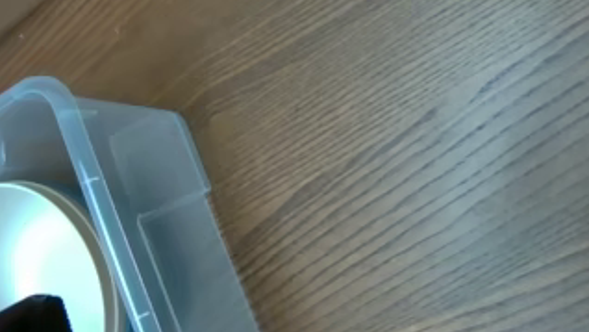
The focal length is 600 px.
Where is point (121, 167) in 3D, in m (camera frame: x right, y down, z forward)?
(-0.107, 0.000, 0.389)

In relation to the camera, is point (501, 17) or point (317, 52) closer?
point (501, 17)

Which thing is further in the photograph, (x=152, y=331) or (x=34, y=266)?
(x=34, y=266)

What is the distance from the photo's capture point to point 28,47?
0.546m

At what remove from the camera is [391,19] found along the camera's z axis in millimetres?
402

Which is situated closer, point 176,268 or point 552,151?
point 552,151

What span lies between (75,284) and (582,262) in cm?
33.5

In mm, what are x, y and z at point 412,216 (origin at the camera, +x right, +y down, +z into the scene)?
(81, 34, 409)

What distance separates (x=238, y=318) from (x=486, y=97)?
242 mm

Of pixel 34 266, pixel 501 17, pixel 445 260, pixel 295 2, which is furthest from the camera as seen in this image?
pixel 34 266

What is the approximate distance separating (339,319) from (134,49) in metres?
0.268

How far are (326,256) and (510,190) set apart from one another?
13.9 centimetres

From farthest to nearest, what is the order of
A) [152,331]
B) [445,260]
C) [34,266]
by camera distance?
[34,266] > [445,260] > [152,331]

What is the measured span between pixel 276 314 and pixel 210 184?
110mm

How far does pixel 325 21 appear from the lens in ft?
1.389

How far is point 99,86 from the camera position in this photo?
0.516 meters

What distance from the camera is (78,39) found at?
52.1 cm

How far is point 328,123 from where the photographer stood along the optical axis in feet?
1.408

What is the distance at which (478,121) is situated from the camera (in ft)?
1.257

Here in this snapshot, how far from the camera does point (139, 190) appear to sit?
409 millimetres

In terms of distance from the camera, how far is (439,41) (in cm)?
38.9

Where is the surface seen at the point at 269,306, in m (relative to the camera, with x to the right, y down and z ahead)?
(-0.017, 0.104, 0.463)

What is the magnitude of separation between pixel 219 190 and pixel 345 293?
0.408ft
